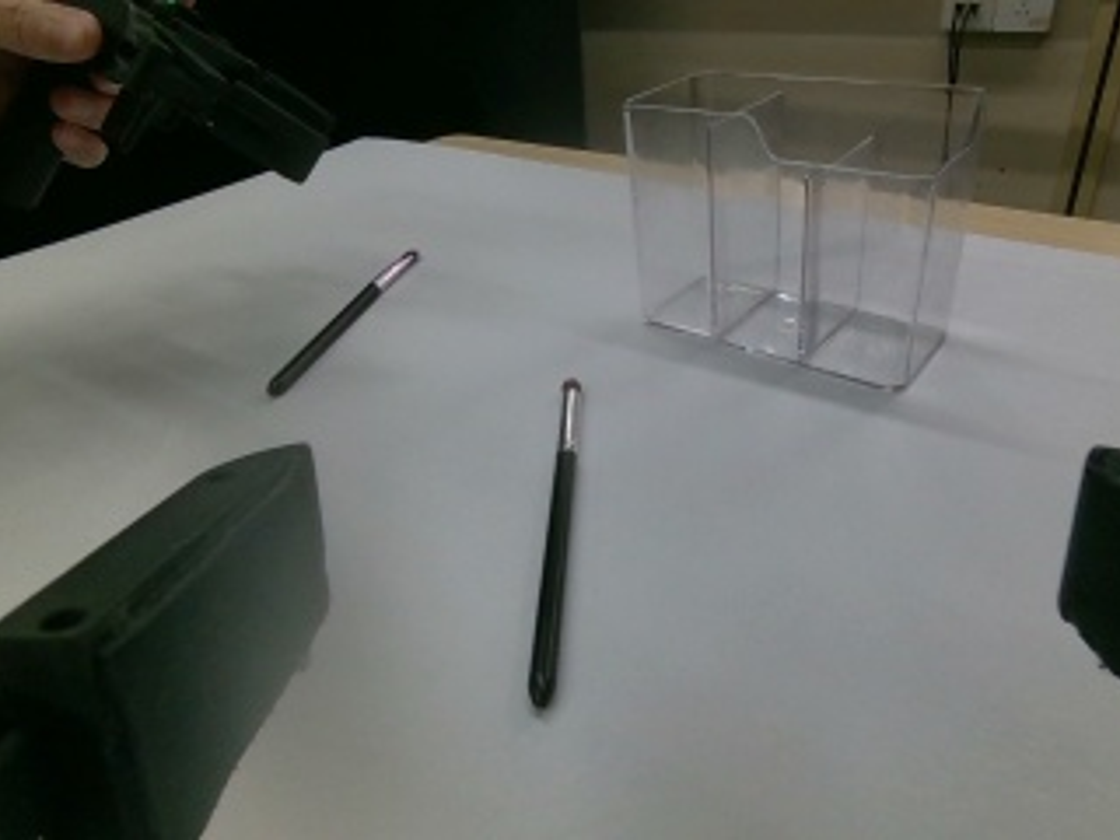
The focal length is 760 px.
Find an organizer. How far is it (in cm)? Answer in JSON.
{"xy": [799, 173], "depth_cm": 27.3}
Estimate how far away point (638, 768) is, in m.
0.181
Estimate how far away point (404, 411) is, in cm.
31.8
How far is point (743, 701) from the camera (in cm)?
19.3
